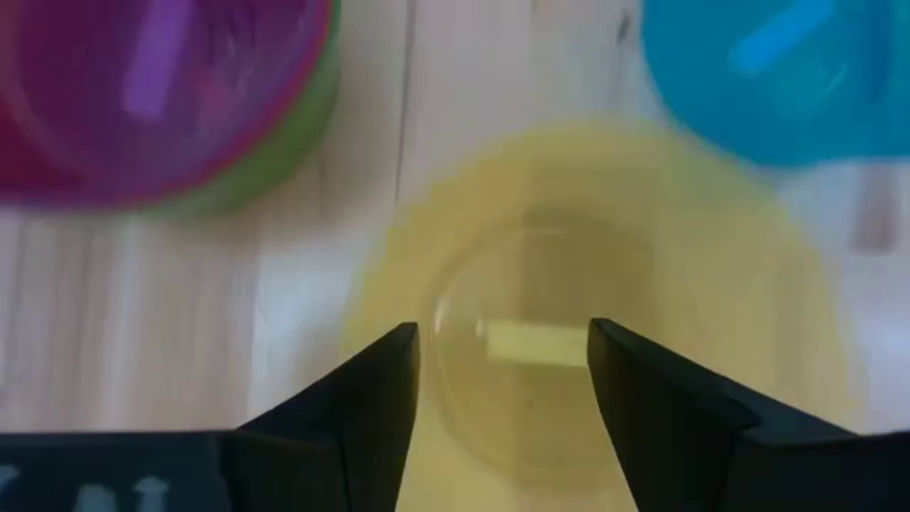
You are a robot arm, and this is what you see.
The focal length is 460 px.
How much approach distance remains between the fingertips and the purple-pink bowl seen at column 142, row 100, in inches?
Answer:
Approximately 1.8 inches
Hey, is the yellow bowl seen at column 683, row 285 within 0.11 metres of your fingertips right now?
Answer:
Yep
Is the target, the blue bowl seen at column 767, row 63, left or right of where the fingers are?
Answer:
Right
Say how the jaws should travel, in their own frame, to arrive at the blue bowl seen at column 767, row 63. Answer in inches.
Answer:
Right by 4.0 inches, then up by 2.6 inches, then forward by 3.3 inches
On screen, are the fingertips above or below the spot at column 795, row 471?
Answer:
Above
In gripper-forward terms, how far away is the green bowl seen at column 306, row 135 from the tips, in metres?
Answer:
Approximately 0.059 metres
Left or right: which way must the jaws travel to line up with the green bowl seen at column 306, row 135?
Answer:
Left
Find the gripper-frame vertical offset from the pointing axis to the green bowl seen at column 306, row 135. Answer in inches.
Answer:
Up by 1.7 inches
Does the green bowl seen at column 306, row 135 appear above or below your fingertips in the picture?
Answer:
Above
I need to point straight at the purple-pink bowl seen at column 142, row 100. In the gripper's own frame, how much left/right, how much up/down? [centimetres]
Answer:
Left by 10.3 centimetres, then up by 5.4 centimetres
